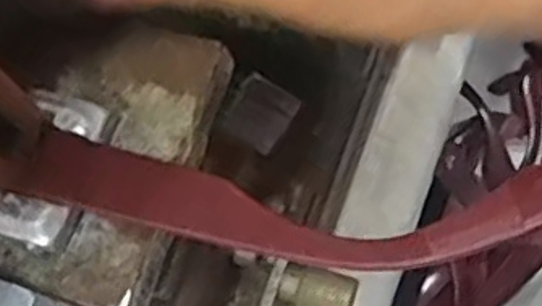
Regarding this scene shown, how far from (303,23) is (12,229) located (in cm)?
9.3

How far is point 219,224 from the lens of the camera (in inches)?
8.86

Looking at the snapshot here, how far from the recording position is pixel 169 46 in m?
0.259

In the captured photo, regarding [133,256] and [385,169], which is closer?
[133,256]

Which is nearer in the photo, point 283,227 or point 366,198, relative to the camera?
point 283,227

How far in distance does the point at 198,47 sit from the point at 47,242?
68mm

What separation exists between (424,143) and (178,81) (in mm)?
229

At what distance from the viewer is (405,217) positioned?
467 mm

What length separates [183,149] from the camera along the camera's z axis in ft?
0.817

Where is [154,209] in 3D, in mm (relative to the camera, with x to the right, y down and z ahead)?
(-29, 14, 231)

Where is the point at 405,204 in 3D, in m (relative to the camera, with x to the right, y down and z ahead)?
(0.070, 0.027, 0.465)

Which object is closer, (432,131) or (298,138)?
(298,138)

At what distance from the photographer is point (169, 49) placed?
0.850 feet

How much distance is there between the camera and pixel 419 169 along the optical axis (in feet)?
1.526

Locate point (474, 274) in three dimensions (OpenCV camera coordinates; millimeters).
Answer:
(128, 76, 558)

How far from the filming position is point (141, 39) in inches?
10.19

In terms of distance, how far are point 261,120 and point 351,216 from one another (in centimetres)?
8.5

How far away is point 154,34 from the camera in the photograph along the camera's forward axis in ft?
0.849

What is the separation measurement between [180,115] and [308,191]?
157mm

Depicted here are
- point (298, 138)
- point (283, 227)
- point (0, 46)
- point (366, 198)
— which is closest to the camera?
point (283, 227)

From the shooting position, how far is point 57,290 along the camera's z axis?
241 mm

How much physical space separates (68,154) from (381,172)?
0.793ft

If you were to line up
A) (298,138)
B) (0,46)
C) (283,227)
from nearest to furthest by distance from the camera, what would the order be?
(283,227), (0,46), (298,138)
